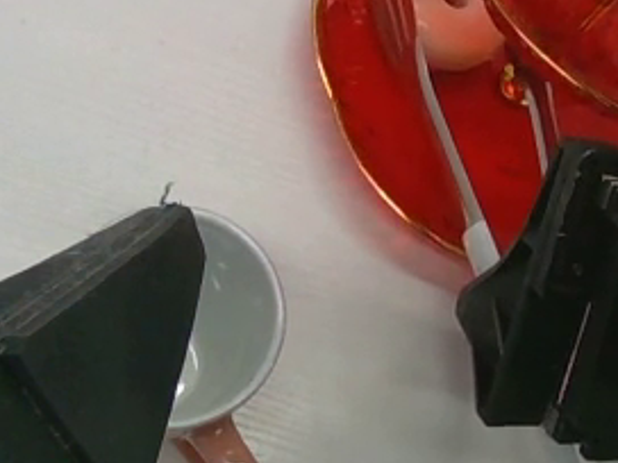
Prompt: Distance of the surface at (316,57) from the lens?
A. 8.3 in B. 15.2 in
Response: B

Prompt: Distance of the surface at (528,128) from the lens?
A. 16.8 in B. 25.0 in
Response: A

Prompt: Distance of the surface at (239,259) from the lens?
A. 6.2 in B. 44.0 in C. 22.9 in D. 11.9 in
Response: D

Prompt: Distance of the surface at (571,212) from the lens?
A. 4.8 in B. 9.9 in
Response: B

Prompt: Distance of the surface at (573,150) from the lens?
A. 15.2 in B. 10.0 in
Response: B

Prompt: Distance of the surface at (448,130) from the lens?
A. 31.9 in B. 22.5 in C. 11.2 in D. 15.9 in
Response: D

